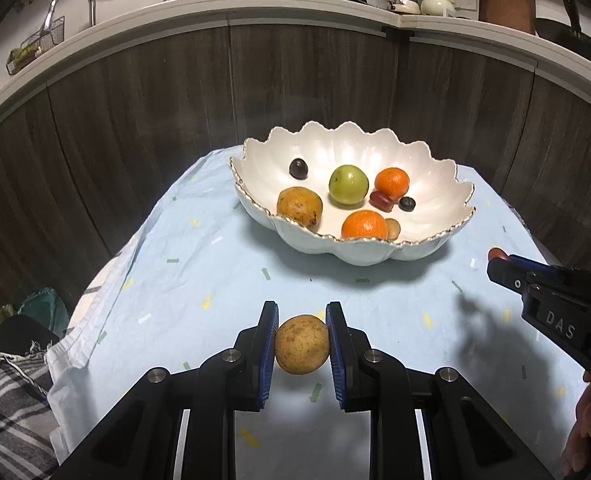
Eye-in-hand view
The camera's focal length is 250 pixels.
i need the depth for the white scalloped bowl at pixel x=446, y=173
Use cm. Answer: 28.0
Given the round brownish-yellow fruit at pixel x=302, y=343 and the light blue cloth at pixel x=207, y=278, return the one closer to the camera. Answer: round brownish-yellow fruit
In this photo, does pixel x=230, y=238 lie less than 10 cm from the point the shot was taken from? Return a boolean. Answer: false
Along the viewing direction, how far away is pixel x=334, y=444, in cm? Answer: 11.8
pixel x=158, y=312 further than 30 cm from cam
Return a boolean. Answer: false
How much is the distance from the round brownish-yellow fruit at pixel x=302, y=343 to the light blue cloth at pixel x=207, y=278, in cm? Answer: 15.5
